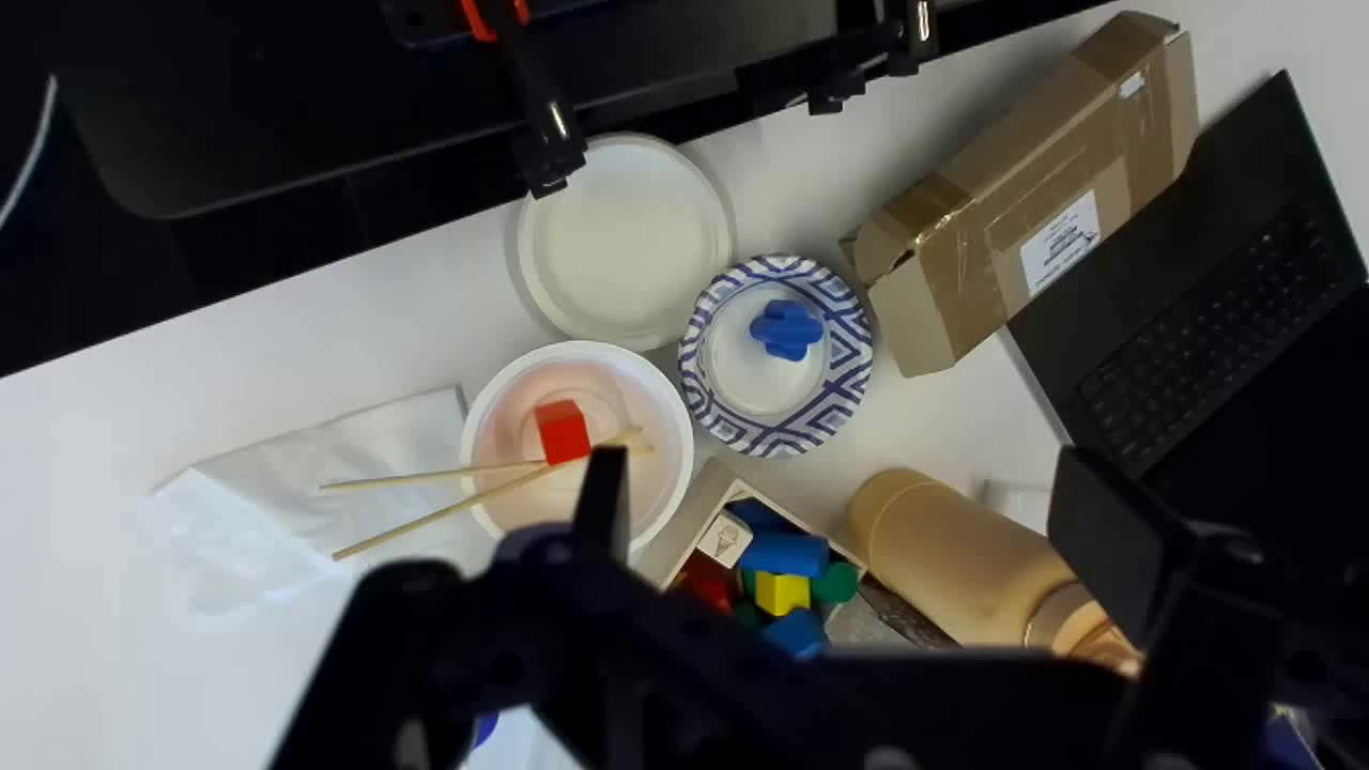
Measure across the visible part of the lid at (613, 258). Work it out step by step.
Actual size ≈ 15.0 cm
Opposite edges: (548, 319), (704, 176)
Size in the image = √((704 - 548)² + (319 - 176)²) = 212 px
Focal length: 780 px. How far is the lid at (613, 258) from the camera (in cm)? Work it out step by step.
Depth = focal length × actual size / size in the image = 780 × 15.0 / 212 = 55.2 cm
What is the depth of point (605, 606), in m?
0.098
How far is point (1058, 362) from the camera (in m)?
0.664
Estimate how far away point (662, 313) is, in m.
0.577
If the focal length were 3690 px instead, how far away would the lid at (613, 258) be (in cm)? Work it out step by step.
Depth = focal length × actual size / size in the image = 3690 × 15.0 / 212 = 261.1 cm
